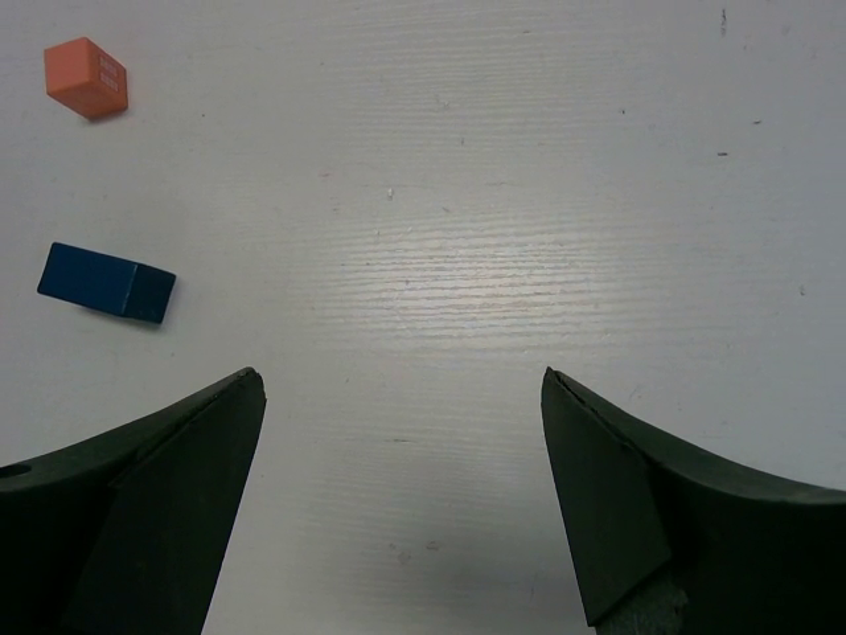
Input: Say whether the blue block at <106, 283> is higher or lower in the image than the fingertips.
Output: The blue block at <106, 283> is higher in the image.
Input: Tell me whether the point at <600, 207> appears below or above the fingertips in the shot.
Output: In the shot, the point at <600, 207> is above the fingertips.
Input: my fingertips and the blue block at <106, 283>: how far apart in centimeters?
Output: I estimate 20.5 cm.
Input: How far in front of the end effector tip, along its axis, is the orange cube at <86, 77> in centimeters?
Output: Looks like 21.0 cm.
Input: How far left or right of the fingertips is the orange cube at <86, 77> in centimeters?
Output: 18.7 cm to the left, more or less.
